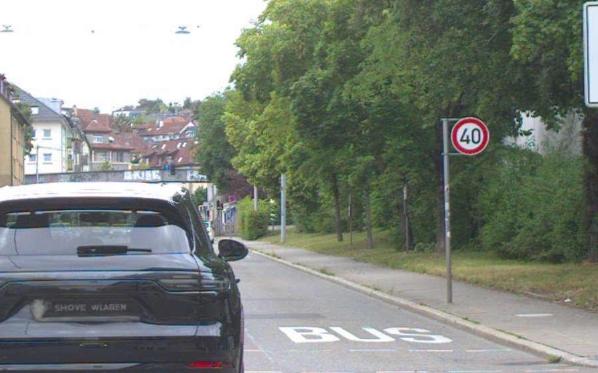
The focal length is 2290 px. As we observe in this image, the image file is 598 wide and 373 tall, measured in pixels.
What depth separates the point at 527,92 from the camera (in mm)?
43950

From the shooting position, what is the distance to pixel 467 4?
41450 millimetres

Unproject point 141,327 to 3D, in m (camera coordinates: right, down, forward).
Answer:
(-0.90, 0.81, 13.13)

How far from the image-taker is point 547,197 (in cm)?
5682

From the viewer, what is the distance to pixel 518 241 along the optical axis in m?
58.2

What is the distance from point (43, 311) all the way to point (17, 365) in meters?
0.49

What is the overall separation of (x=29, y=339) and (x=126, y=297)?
60 cm

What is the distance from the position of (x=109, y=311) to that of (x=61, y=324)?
29 centimetres

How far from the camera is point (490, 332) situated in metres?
29.9

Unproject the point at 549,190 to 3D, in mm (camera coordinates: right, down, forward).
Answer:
(5839, 98, 53910)

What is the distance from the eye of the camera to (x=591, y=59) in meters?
32.7

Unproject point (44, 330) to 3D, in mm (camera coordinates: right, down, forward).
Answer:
(-1465, 827, 13173)

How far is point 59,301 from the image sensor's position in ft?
43.1

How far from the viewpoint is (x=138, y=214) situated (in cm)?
1335

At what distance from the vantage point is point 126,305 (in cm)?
1314
